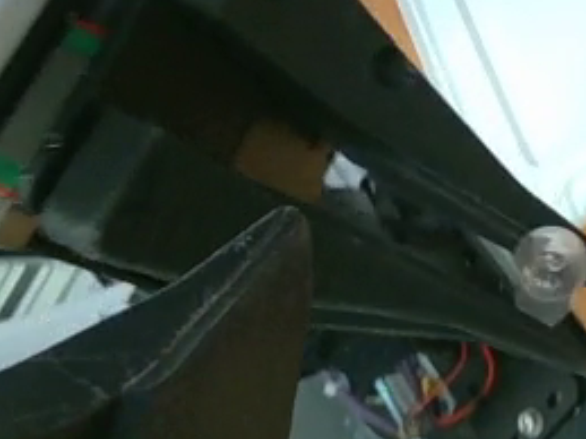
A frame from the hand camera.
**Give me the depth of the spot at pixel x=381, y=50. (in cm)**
Somewhere near 17.8 centimetres.

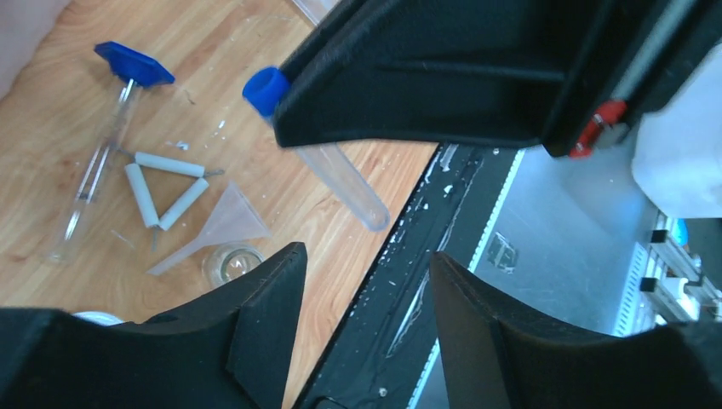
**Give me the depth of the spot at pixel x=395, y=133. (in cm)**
Somewhere near 11.3 centimetres.

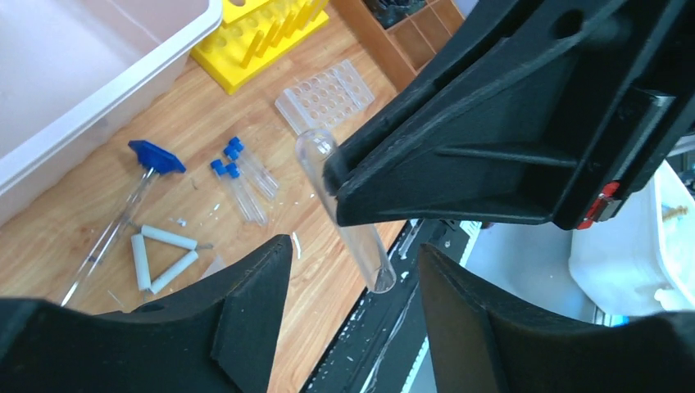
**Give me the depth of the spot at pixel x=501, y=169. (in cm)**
Somewhere near 12.3 centimetres.

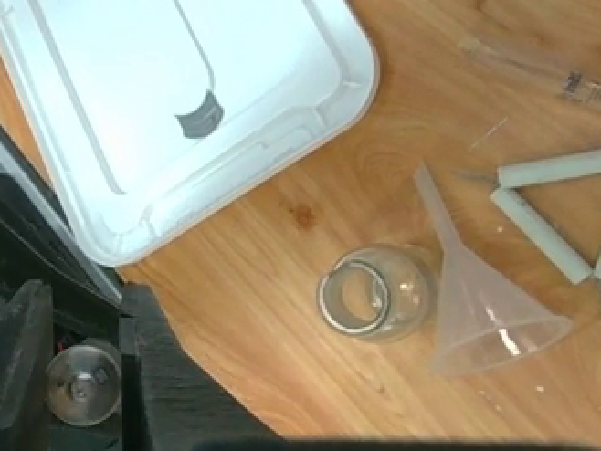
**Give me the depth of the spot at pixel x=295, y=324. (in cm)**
Somewhere near 45.1 centimetres.

